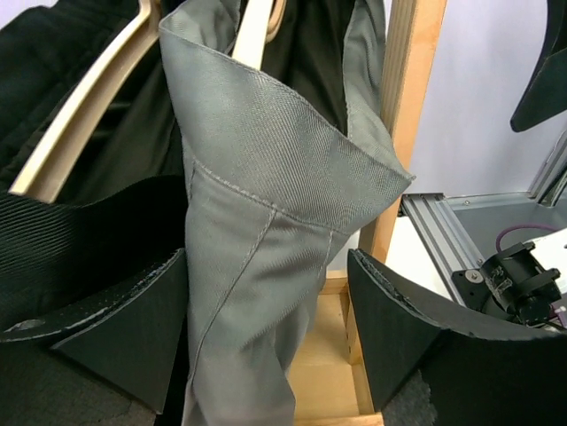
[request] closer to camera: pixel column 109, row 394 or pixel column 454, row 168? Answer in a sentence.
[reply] Pixel column 109, row 394 is nearer.
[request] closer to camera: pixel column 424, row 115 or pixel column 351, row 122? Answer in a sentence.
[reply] Pixel column 351, row 122 is nearer.
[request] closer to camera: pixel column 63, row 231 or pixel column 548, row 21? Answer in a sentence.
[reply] Pixel column 63, row 231 is nearer.
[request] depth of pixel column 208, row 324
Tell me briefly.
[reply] Maybe 0.114 m.
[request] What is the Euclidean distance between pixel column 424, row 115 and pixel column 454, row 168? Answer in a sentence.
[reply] They're about 0.157 m apart.
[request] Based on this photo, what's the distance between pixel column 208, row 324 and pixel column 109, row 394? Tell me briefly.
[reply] roughly 0.038 m
